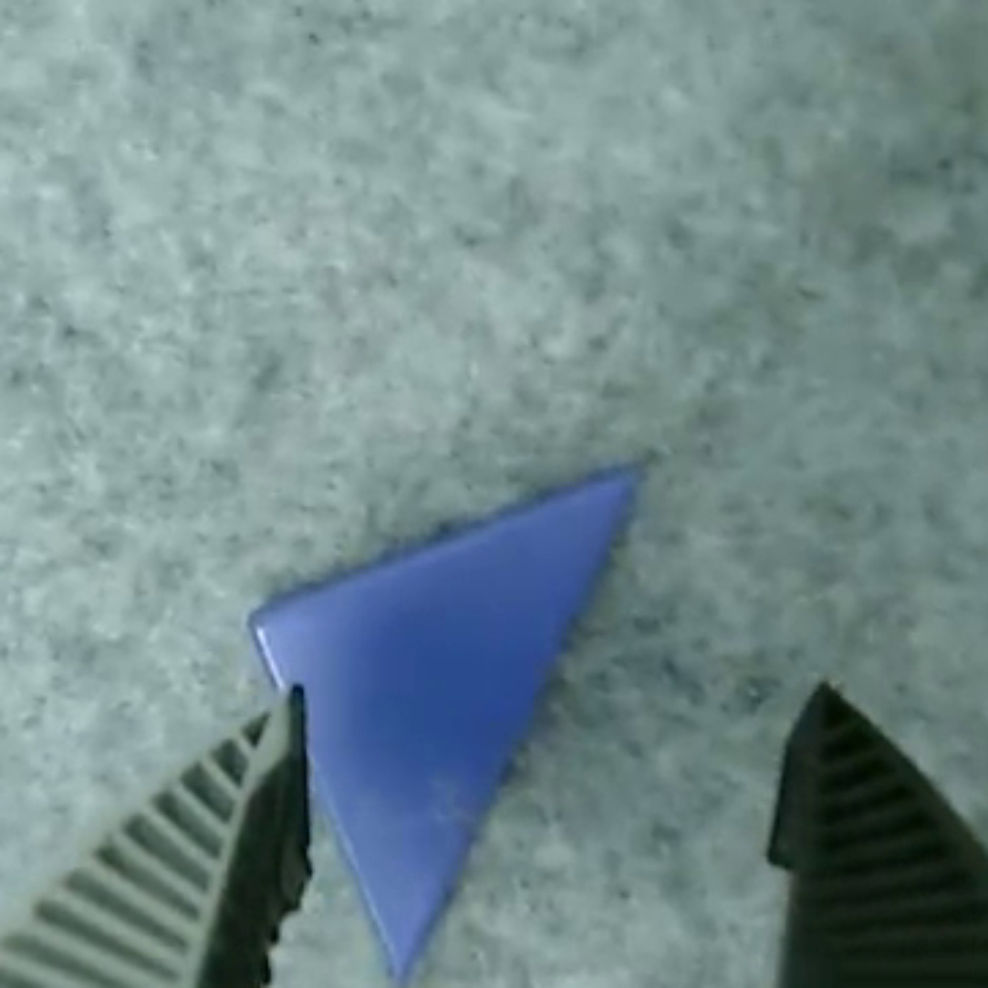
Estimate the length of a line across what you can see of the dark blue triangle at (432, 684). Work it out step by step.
True size ≈ 3.4 cm
Edges: (264, 606), (527, 729)
Apparent size = √((527 - 264)² + (729 - 606)²) = 290 px
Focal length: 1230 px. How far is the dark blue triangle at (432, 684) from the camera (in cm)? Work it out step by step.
Distance = focal length × true size / apparent size = 1230 × 3.4 / 290 = 14.4 cm
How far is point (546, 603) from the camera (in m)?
0.143
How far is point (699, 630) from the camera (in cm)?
15.3
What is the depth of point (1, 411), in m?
0.147
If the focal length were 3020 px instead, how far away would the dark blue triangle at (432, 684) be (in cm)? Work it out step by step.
Distance = focal length × true size / apparent size = 3020 × 3.4 / 290 = 35.4 cm
